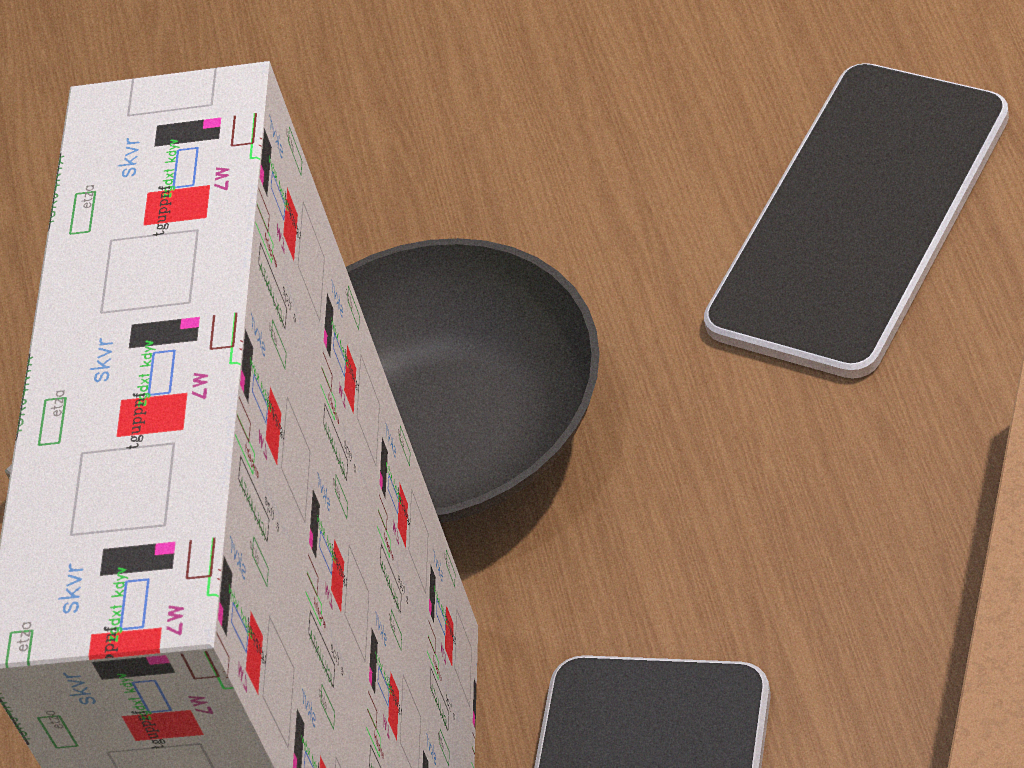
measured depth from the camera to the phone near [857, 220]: 1.086 meters
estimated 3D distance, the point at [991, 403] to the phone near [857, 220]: 0.099 meters
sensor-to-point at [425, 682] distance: 0.910 meters
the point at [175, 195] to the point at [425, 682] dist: 0.217 meters
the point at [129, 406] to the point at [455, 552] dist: 0.330 meters
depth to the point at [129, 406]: 0.720 meters
